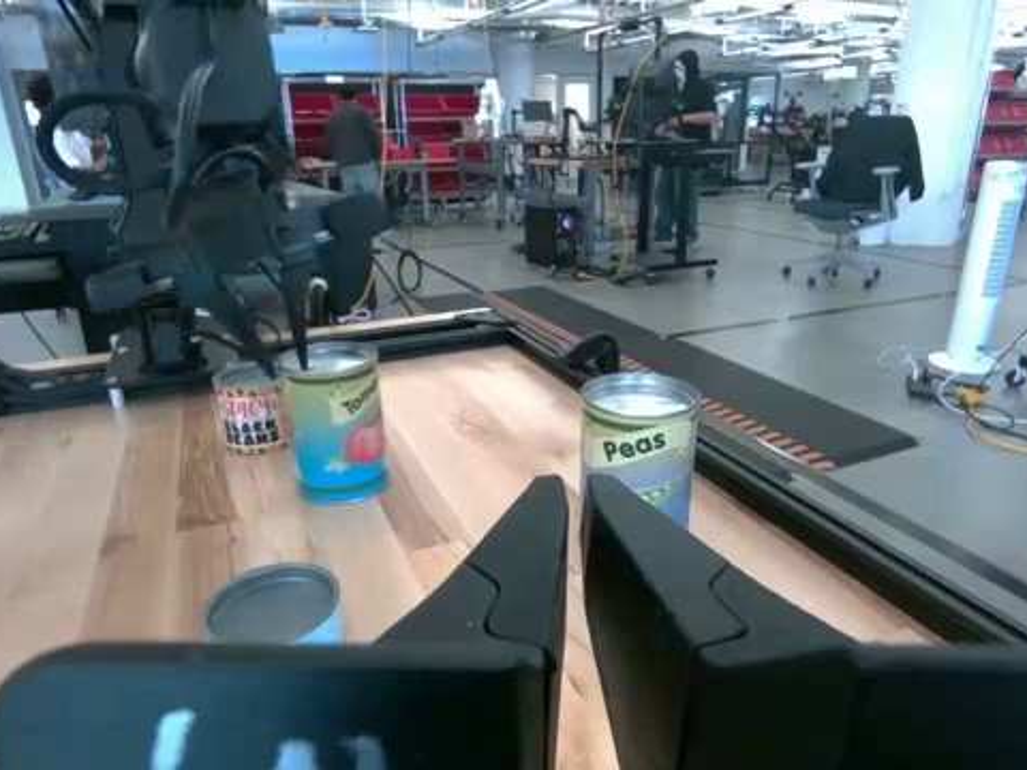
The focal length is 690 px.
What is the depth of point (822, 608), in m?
0.373
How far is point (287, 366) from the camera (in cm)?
47.6
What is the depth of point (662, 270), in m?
4.801
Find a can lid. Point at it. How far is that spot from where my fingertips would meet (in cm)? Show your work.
Where the fingertips would meet: at (581, 510), depth ≈ 10.9 cm
Can lid: at (651, 396), depth ≈ 39.6 cm
Forward = object depth - fingertip depth = 39.6 - 10.9 = 28.7 cm
Right of the fingertips ≈ 6.8 cm
Down from the fingertips ≈ -1.6 cm
Distance = sqrt(forward^2 + right^2 + down^2) = sqrt(28.7^2 + 6.8^2 + (-1.6)^2) = 29.5 cm
